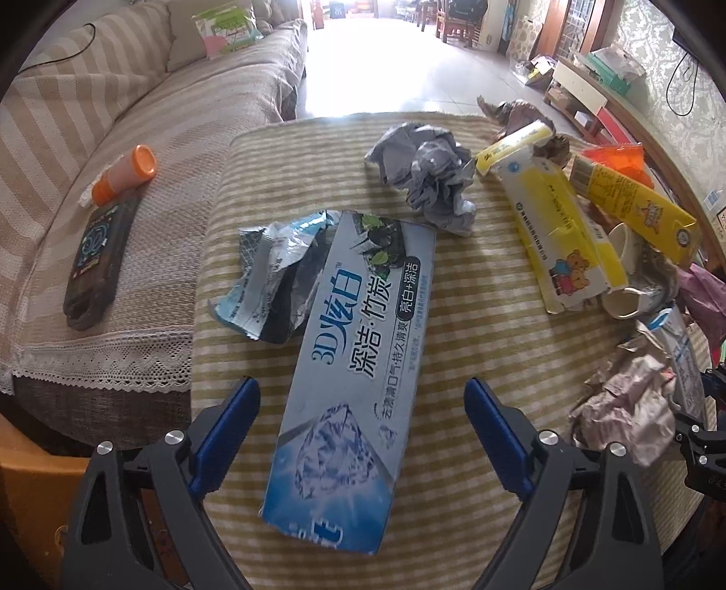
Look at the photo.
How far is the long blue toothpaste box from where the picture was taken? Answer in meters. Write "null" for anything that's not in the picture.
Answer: 0.103 metres
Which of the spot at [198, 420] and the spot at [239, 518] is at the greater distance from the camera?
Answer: the spot at [239, 518]
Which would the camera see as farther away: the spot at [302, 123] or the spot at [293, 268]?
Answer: the spot at [302, 123]
